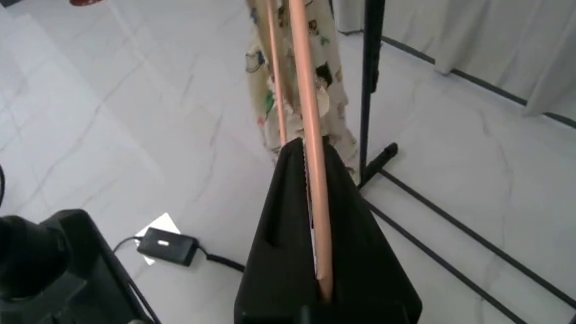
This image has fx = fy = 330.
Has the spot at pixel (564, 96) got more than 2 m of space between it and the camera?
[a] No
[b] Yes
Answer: [a] No
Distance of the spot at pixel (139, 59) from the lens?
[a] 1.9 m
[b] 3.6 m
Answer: [a] 1.9 m
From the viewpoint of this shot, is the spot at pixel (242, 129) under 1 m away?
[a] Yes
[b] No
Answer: [b] No
